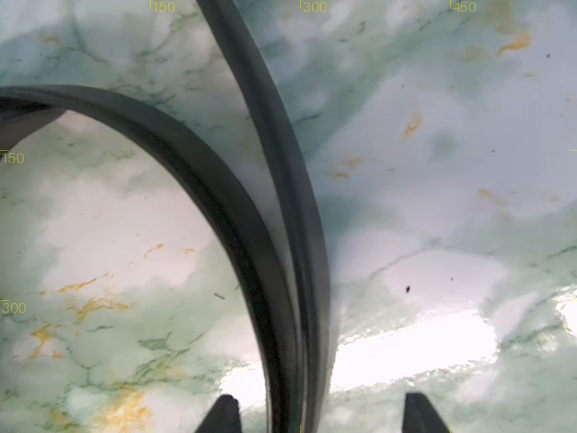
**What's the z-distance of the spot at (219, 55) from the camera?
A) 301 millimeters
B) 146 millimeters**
B

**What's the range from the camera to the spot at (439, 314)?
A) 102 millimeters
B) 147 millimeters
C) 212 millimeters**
B

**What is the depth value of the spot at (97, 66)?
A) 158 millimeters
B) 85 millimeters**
A

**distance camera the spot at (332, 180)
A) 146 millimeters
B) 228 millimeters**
A

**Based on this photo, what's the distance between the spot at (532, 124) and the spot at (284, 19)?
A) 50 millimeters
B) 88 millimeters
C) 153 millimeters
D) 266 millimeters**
B

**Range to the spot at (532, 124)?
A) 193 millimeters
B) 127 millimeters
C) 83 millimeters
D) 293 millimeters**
B

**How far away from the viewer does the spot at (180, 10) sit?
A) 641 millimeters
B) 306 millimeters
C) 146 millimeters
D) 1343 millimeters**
C

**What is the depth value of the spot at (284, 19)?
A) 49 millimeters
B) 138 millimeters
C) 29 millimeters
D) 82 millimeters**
B

